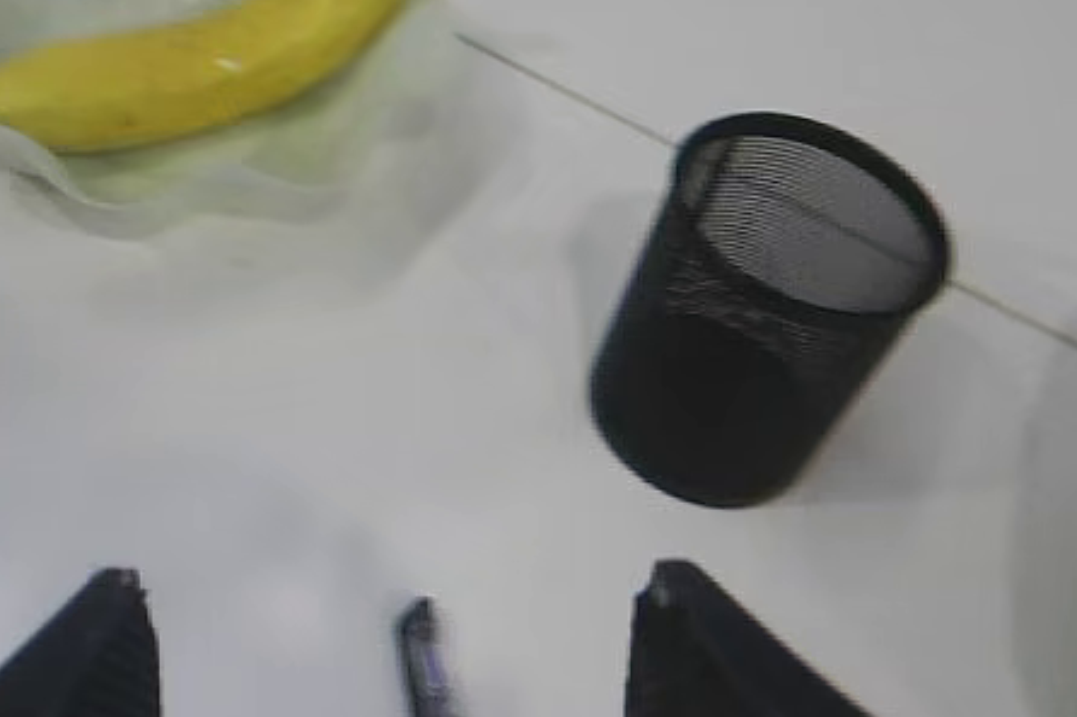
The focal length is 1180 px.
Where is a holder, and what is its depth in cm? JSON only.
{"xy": [771, 312], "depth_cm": 32.7}
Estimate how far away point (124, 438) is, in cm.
38.6
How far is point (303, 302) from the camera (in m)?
0.432
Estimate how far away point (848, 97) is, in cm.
55.6
